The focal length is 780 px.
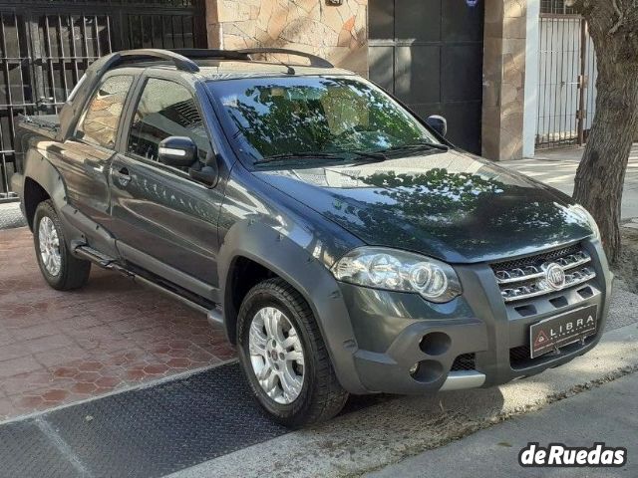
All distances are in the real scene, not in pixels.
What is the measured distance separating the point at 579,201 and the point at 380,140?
2579 mm

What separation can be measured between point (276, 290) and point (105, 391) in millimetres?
1353

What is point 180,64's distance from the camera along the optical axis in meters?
4.94

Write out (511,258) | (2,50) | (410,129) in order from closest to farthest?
(511,258) → (410,129) → (2,50)

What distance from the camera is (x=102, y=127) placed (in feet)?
18.3

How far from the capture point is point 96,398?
437 cm

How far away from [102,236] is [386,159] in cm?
213

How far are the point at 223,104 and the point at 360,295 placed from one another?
1.67 metres

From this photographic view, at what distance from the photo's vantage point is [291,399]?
3.90m

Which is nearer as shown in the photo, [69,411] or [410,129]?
[69,411]

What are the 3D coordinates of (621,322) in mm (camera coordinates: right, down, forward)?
(2136, 588, 5531)

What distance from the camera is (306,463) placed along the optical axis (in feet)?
12.0

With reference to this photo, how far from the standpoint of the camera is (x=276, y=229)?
3850 millimetres

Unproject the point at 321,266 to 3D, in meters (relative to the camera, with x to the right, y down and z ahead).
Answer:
(0.01, 0.13, 3.60)

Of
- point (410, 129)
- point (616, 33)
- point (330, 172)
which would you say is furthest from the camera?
point (616, 33)

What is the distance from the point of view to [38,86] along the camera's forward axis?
9219 millimetres

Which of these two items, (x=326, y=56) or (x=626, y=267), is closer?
(x=626, y=267)

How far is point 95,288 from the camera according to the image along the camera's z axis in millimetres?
6441

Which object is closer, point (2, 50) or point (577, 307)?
point (577, 307)

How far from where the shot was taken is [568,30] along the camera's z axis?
46.5 ft

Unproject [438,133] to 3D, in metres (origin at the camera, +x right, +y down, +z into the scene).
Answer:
(0.82, -0.72, 5.39)

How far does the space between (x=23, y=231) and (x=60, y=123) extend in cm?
278

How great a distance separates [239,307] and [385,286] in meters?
1.07
